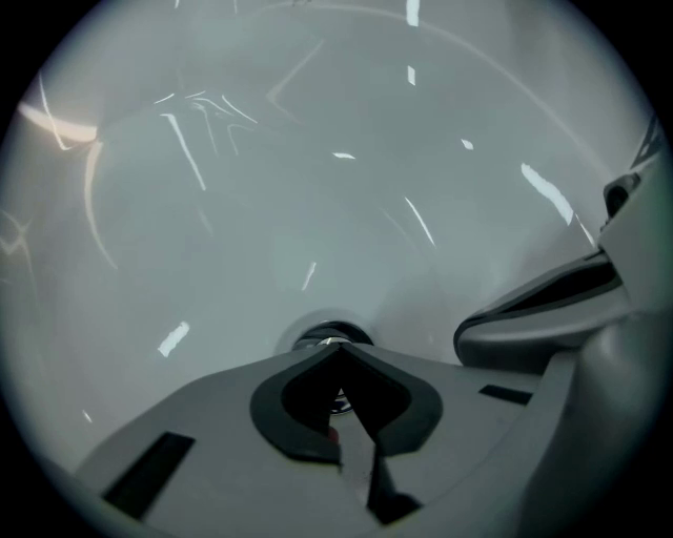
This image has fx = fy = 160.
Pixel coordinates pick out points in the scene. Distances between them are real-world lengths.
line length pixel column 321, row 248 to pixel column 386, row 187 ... 8.7cm
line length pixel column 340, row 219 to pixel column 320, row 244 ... 2.9cm
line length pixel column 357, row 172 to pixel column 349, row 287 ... 10.7cm
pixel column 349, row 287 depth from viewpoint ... 11.9cm
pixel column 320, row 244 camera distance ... 12.1cm
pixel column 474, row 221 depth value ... 12.6cm
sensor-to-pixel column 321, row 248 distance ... 12.0cm
